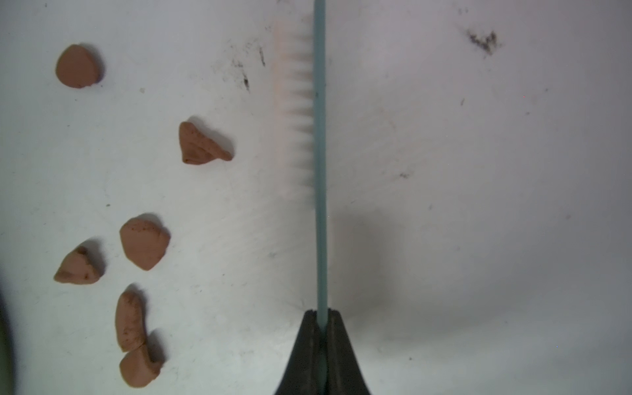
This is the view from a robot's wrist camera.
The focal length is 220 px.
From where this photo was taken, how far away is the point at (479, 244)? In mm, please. Maybe 96 mm.
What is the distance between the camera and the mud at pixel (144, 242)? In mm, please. 118 mm.
